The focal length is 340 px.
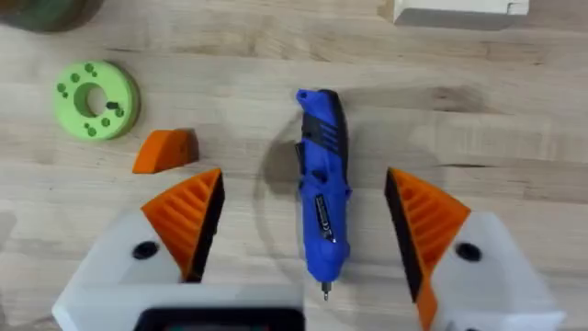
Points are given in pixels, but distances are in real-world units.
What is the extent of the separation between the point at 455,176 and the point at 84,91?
16.68 inches

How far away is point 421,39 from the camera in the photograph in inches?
14.25

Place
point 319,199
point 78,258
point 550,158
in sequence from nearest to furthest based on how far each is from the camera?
point 319,199 → point 550,158 → point 78,258

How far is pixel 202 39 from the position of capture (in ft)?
1.224

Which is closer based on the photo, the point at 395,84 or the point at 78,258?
the point at 395,84

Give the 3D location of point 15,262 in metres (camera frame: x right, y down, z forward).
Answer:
(-0.344, 0.124, 0.408)

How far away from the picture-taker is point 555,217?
1.220 feet

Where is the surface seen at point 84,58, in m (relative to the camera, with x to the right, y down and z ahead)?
(-0.242, -0.116, 0.382)

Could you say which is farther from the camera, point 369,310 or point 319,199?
point 369,310

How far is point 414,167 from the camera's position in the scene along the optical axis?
14.74 inches

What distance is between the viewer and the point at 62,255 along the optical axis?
1.326 ft

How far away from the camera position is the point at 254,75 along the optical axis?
14.73 inches

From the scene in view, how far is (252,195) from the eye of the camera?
1.267 ft

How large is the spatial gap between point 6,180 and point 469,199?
1.762 ft

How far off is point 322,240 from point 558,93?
298 millimetres

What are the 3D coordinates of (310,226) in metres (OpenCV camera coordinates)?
(0.013, 0.068, 0.346)

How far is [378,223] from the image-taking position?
1.254 feet

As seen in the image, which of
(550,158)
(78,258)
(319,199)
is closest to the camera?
(319,199)

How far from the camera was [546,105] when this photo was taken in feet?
1.187

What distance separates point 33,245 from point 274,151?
1.031ft

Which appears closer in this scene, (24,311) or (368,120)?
(368,120)

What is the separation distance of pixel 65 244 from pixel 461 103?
486mm

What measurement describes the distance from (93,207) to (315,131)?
10.97 inches
